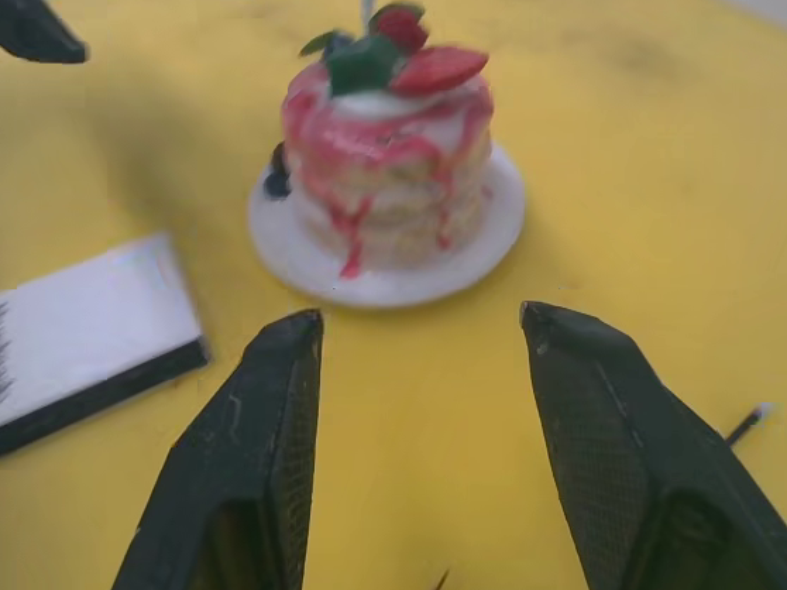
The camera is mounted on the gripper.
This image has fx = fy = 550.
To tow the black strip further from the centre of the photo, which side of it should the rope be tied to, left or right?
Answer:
left
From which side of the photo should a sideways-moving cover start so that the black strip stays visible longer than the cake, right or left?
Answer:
right
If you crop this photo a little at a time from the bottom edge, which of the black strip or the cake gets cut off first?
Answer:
the black strip
